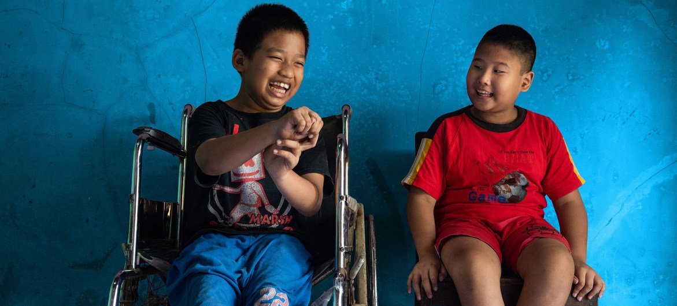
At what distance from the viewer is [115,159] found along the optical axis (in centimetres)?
205

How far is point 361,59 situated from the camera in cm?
204

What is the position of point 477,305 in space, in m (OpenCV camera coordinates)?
(0.32, 0.35, 1.25)

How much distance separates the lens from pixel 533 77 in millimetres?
1939

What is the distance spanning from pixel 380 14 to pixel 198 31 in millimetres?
681

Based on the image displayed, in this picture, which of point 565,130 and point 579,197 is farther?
point 565,130

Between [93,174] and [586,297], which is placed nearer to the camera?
[586,297]

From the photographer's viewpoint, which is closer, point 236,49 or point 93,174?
point 236,49

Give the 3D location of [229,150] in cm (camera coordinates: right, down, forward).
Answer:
(-25, 0, 127)

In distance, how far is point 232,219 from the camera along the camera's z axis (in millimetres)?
1443

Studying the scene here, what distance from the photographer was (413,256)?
2.02 m

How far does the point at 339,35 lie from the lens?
2041mm

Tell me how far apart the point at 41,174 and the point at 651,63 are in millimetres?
2258

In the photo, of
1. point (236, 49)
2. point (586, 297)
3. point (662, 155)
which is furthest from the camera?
point (662, 155)

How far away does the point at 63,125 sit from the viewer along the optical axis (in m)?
2.05

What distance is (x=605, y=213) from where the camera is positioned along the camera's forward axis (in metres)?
1.97

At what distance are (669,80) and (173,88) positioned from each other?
5.91ft

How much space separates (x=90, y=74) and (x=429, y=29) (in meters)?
1.27

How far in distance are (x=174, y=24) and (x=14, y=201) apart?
882mm

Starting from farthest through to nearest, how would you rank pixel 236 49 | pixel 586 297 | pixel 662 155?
pixel 662 155 → pixel 236 49 → pixel 586 297

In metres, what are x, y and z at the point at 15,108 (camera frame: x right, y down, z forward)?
(-1.20, -0.16, 2.05)

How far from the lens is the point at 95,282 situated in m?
2.04

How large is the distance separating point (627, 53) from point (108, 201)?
1.97 metres
